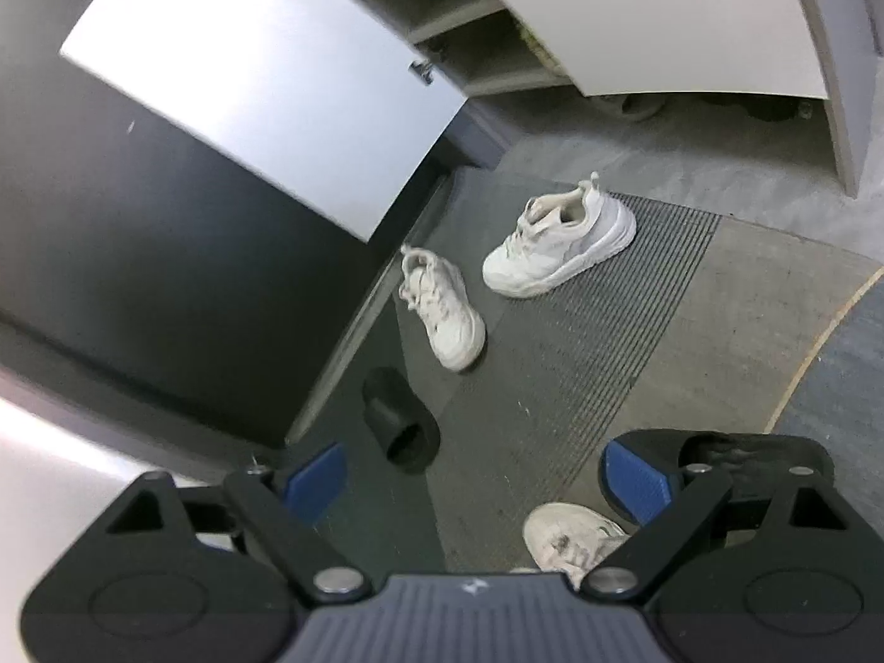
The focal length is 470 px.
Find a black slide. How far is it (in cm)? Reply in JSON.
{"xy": [402, 427], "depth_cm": 81.7}
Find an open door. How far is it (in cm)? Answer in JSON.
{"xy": [262, 101], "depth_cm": 72.3}
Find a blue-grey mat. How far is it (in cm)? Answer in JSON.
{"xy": [879, 372], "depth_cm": 37.6}
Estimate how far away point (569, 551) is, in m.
0.493
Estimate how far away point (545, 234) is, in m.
0.696
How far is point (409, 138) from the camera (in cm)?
90.8
